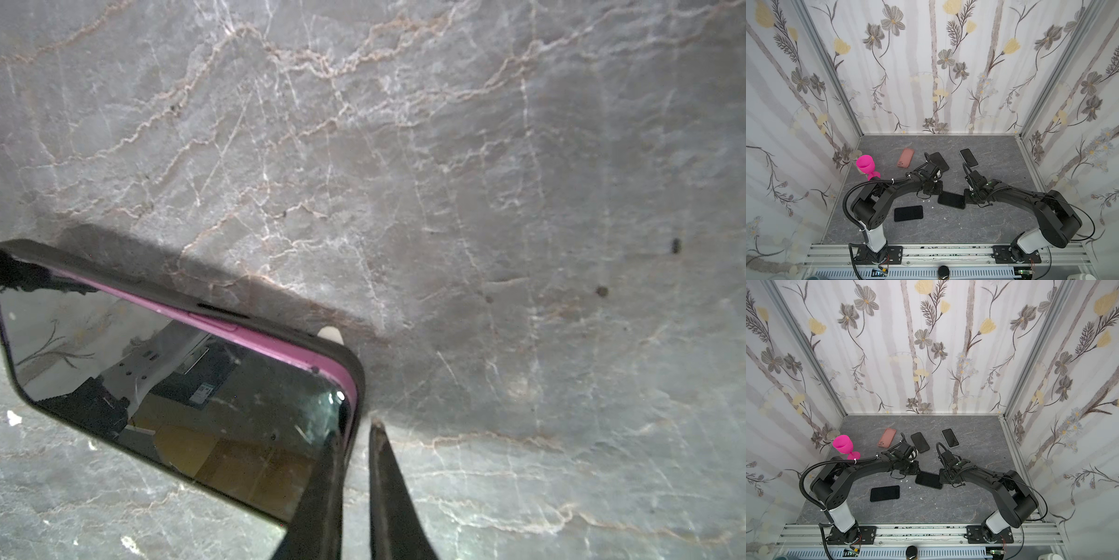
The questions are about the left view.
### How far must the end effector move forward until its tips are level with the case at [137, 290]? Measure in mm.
About 34 mm.

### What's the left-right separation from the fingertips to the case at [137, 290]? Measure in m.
Left: 0.074 m.

